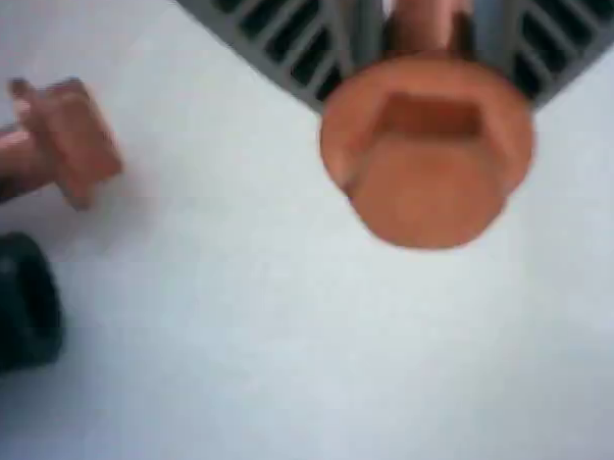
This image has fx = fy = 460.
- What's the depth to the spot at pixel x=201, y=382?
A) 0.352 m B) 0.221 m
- B)
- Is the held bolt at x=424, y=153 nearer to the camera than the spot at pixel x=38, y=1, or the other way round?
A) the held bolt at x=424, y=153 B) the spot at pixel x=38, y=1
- A)
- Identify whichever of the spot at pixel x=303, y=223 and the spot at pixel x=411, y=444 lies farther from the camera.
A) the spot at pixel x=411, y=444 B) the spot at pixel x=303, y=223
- A)
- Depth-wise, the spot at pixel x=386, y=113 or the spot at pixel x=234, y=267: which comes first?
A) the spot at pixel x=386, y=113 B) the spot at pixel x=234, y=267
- A)
